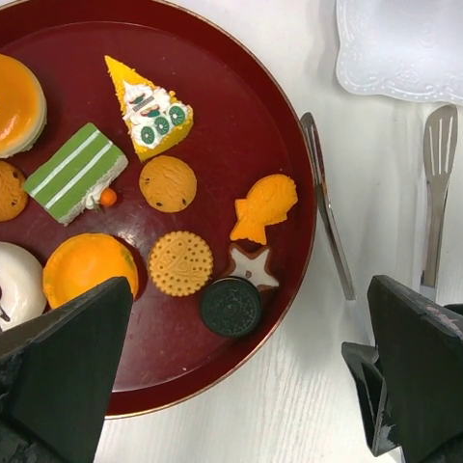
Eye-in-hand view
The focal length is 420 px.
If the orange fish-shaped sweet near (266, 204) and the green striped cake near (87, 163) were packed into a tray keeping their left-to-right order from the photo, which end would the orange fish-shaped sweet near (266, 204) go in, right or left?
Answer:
Right.
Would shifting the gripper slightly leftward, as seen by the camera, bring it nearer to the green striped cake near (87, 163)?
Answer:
Yes.
